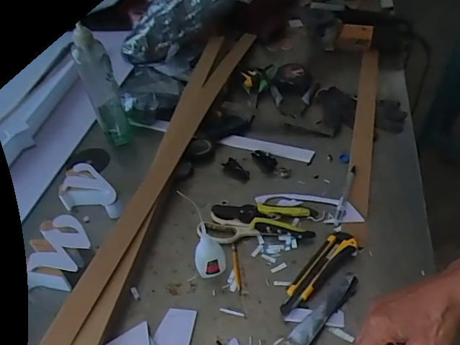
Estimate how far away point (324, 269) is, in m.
0.583
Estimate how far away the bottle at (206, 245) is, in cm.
60.4
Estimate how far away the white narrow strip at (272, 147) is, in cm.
82.7
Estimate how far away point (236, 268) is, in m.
0.619
